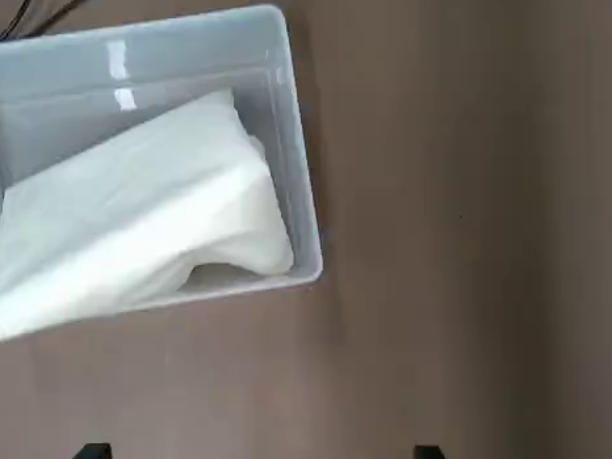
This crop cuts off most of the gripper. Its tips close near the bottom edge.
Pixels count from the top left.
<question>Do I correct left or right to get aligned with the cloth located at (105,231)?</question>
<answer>Left</answer>
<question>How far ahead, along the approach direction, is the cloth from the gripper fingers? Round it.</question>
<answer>10 inches</answer>
